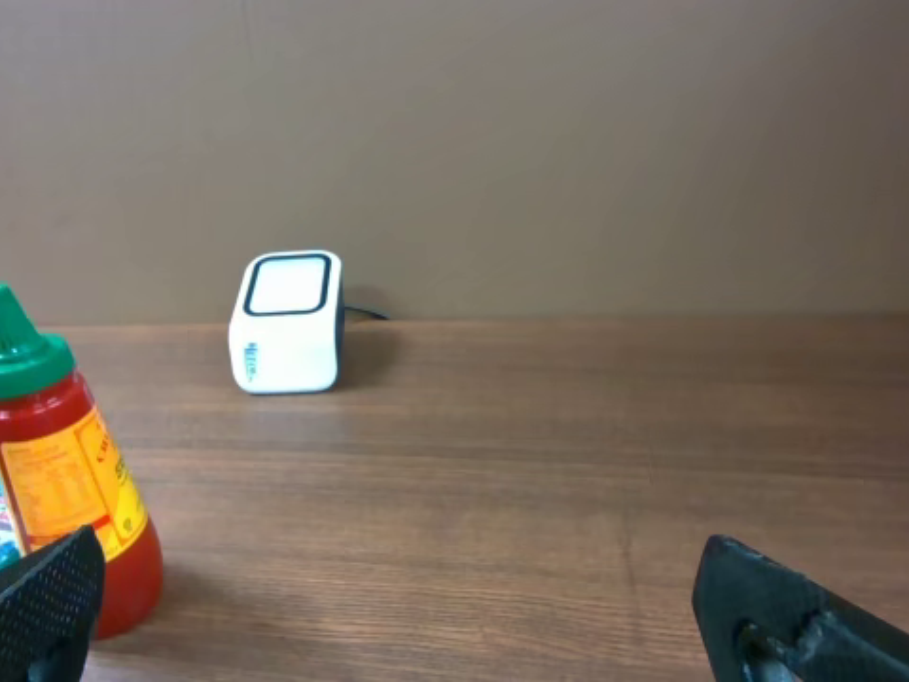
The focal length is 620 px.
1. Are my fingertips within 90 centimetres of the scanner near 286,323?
Yes
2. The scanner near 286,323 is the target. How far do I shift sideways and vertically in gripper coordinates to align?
9.5 centimetres left and 12.5 centimetres down
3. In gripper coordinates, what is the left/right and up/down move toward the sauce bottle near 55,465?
15.0 centimetres left and 8.8 centimetres down
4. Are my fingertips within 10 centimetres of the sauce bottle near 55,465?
No
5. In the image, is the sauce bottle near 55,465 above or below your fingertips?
Above
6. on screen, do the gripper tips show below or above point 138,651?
Above
